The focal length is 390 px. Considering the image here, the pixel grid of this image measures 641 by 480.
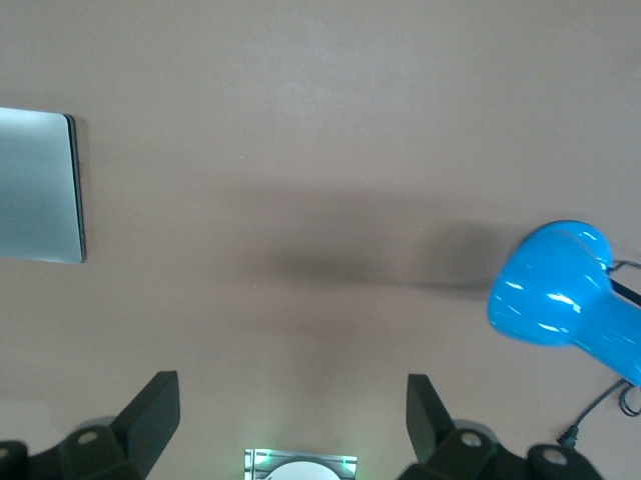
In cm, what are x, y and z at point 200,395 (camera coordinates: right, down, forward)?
(-20.4, 25.7, 64.3)

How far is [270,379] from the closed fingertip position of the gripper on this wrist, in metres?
0.502

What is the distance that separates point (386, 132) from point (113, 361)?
55.5 centimetres

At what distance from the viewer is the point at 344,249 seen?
56.3 centimetres

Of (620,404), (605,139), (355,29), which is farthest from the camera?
(620,404)

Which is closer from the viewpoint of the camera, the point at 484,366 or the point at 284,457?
the point at 484,366

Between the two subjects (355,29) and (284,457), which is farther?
(284,457)

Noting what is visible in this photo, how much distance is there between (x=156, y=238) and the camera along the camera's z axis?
561mm

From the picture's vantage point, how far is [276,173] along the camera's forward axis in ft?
1.745

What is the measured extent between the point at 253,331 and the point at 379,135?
1.141 feet

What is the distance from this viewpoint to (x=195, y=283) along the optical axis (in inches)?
22.91

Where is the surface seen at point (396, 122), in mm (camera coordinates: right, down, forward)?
(96, -157, 510)

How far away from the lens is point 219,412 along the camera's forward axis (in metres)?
0.653

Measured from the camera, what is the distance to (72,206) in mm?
540

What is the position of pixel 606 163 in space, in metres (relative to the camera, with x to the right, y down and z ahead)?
(0.386, -0.107, 0.523)

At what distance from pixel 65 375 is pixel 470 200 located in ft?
2.285

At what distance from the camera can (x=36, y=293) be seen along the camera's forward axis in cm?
59.0

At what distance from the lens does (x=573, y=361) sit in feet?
2.018

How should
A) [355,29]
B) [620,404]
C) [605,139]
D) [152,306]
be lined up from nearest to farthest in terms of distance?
[355,29] < [605,139] < [152,306] < [620,404]

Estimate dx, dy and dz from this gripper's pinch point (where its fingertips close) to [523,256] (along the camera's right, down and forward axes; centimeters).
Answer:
(19.0, -4.6, 18.1)

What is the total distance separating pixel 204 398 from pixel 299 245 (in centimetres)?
31.6

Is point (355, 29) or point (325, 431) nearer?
point (355, 29)

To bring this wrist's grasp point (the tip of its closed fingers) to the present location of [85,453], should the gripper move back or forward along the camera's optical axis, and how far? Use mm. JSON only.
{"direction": "back", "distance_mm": 66}

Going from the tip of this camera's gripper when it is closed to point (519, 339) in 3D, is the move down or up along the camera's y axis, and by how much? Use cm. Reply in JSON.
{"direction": "down", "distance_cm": 3.2}

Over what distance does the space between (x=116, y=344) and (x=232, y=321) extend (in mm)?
195

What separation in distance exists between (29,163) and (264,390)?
1.573 ft

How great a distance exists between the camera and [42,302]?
594 millimetres
